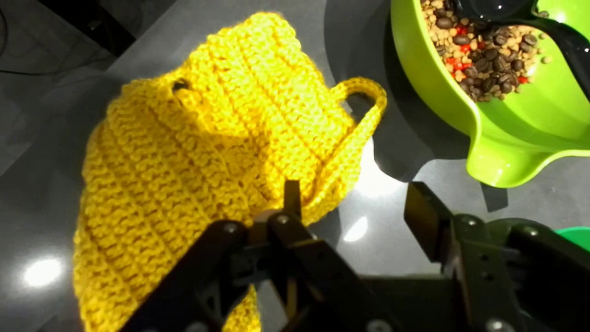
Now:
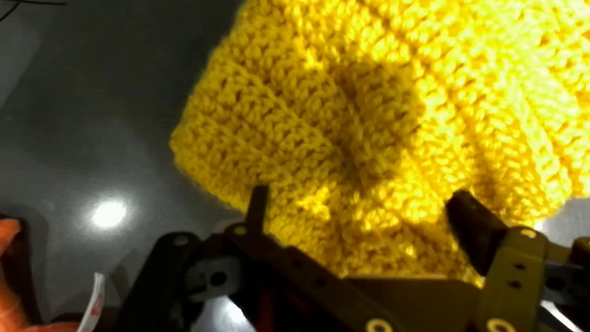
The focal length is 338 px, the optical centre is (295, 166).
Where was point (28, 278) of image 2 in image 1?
out of view
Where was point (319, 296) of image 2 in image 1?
on the gripper
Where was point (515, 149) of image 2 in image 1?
hidden
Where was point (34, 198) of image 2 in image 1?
out of view
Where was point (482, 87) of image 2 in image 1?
hidden
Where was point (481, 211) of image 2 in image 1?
on the gripper
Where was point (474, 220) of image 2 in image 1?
on the gripper
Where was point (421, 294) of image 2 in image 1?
on the gripper
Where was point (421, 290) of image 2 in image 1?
on the gripper
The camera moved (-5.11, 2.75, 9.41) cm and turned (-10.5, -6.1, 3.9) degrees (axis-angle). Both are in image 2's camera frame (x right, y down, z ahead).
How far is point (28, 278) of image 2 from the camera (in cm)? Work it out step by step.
Match in image 1: out of view, so can't triangulate
Depth ≈ 18.5 cm
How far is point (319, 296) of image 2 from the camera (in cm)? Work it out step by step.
Match in image 1: it moves with the camera, so can't triangulate
Depth ≈ 8.0 cm
